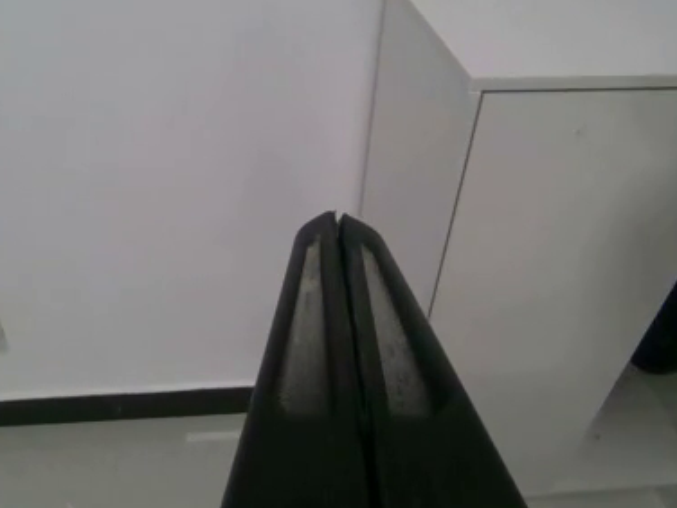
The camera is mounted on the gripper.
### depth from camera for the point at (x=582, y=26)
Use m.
0.483

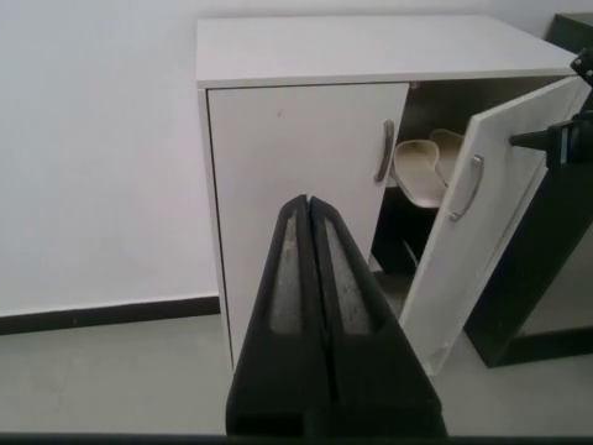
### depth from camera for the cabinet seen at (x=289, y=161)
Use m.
0.501

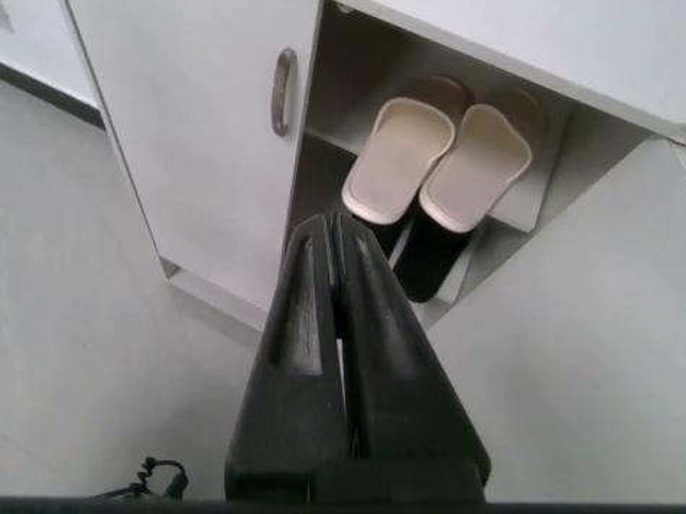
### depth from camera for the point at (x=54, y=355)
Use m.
0.925

